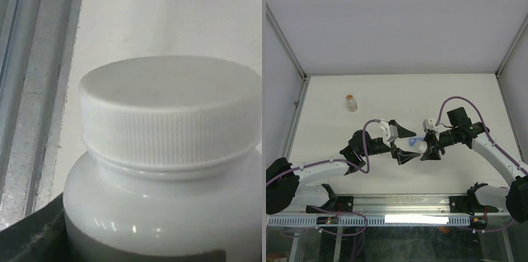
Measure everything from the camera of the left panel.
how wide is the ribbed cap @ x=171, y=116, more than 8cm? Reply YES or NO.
NO
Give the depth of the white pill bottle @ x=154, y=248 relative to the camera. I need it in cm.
About 8.5cm
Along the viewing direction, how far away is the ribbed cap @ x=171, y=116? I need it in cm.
About 7.8cm
